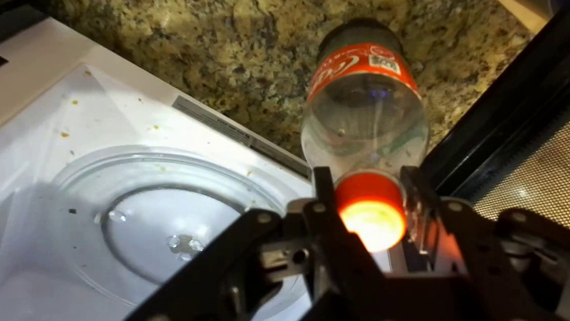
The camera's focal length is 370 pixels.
Which one is more distant from the lens: the bottle at (364, 119) or pixel (317, 202)?

The bottle at (364, 119).

How far is pixel (424, 85) from me, looking through this camera?

0.347m.

Tell me the distance from the viewpoint to pixel (112, 313).

0.474m.

Pixel (122, 231) is less than 0.19m from camera, true? Answer yes or no.

No.

